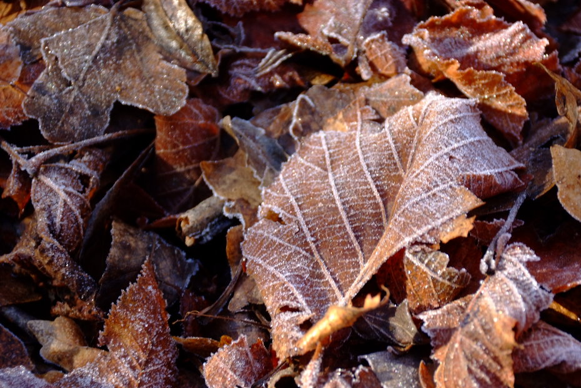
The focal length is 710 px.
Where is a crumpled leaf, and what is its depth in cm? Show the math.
Pixel: (366, 204)
Edges: (258, 285), (478, 121)
Apparent size = √((478 − 258)² + (285 − 121)²) = 274 px
True size ≈ 8.6 cm
Depth = focal length × true size / apparent size = 710 × 8.6 / 274 = 22.3 cm
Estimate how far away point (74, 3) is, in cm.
26.6
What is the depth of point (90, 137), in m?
0.256
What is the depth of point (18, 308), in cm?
25.0
